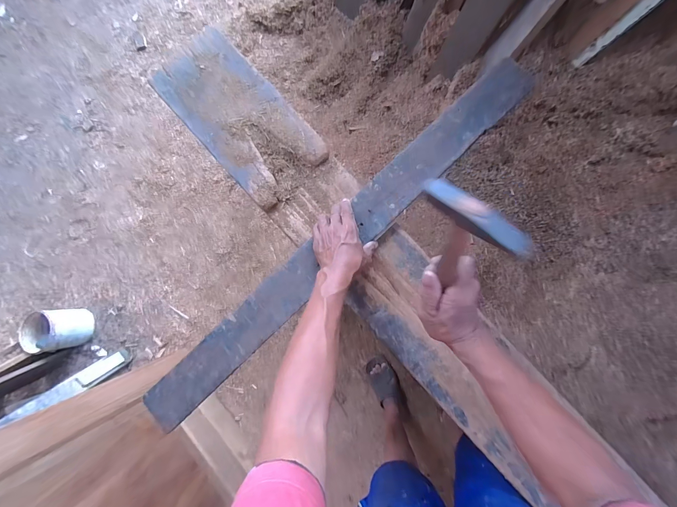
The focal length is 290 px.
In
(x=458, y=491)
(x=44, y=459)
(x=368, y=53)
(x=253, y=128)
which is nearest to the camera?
(x=253, y=128)

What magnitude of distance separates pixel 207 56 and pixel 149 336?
4.118ft

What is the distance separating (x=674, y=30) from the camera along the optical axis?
0.580 m

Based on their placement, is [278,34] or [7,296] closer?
[278,34]

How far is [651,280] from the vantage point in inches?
30.30

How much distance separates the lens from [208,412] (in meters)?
1.193

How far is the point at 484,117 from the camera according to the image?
0.556 metres

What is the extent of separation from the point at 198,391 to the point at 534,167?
101.0 cm

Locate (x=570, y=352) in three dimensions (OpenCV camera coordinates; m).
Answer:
(0.672, 0.285, 0.838)

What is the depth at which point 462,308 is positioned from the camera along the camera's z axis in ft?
1.218

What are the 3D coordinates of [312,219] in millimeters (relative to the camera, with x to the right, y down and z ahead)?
(-54, -69, 590)

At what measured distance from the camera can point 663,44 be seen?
23.66 inches

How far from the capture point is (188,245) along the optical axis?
1400mm

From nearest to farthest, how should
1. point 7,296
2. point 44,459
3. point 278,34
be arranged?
point 44,459, point 278,34, point 7,296

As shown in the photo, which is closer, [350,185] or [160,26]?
[350,185]

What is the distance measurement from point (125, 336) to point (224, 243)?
0.650 meters

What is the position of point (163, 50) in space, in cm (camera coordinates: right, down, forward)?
(-89.8, -104.3, 148.7)

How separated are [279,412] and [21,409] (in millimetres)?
1287

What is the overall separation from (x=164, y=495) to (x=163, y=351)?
0.612 metres

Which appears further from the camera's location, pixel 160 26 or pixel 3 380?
pixel 160 26

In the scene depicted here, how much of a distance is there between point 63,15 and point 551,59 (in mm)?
2392

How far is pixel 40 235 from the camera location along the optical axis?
153.7 centimetres

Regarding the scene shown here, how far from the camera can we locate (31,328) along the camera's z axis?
1277 mm
